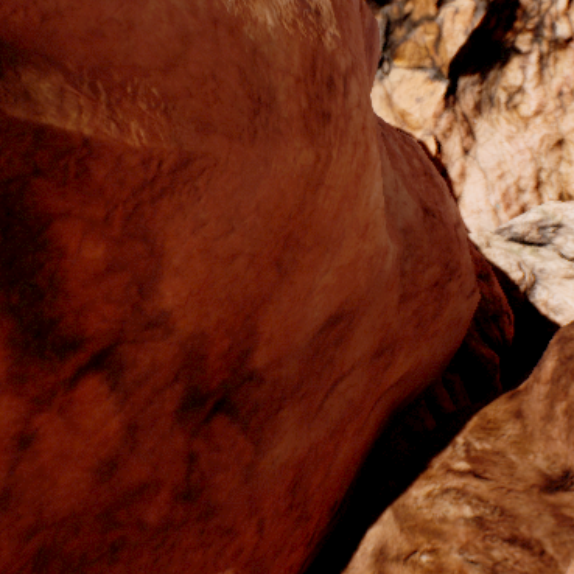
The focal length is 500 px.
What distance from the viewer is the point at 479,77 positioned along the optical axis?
21349 millimetres

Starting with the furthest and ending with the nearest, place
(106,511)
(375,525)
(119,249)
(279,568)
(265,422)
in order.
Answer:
(375,525), (279,568), (265,422), (106,511), (119,249)

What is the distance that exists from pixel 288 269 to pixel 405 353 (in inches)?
138

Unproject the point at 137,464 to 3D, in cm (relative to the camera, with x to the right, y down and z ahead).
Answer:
(-96, 113, 347)

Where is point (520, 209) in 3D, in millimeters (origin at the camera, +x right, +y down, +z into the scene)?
(10427, -3532, 21371)

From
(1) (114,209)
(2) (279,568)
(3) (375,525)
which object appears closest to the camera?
(1) (114,209)

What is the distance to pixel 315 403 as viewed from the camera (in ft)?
16.5

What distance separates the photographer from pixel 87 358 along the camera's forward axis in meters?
2.64

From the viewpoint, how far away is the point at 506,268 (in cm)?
1970

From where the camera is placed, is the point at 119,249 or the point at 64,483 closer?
the point at 119,249

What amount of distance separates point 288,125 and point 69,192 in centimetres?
148

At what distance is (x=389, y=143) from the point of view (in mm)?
7091

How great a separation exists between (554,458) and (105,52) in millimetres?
6781

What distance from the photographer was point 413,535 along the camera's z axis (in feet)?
19.8

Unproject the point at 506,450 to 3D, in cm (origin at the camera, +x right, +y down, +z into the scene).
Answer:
(295, 214, 681)

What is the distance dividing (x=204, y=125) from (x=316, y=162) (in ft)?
3.65

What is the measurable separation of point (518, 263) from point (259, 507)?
18.3 meters

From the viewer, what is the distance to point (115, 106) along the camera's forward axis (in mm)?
2022

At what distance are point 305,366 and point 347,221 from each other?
1496mm

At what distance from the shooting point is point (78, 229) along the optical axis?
2152 millimetres

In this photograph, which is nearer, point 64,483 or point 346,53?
point 64,483

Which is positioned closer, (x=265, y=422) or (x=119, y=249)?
(x=119, y=249)

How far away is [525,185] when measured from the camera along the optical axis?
2128cm
